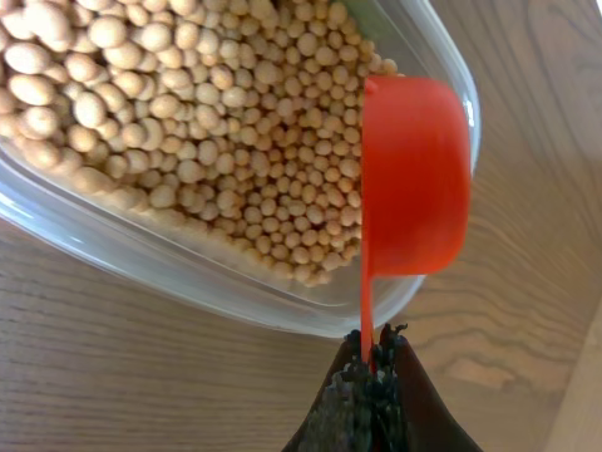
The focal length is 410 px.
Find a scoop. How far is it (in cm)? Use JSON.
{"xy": [415, 138], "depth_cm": 9.8}
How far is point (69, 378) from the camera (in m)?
0.16
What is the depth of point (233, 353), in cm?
20.4
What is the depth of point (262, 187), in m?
0.15
